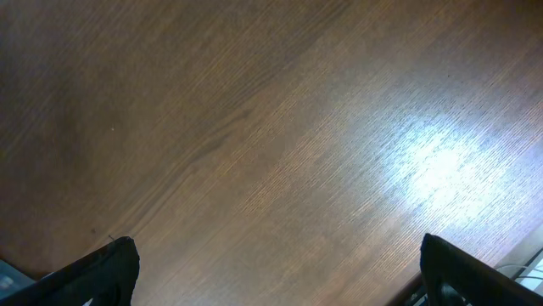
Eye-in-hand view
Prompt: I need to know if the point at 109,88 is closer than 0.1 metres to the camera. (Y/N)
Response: N

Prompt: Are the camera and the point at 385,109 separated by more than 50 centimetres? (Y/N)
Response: N

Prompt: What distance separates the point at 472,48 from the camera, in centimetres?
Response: The point at 472,48 sits about 32.5 centimetres away.

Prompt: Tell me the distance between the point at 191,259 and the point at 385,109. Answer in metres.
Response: Looks like 0.307 metres.

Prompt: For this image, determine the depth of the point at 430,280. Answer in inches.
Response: Roughly 3.5 inches.

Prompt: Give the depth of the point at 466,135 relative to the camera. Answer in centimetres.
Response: Close to 34.0 centimetres.

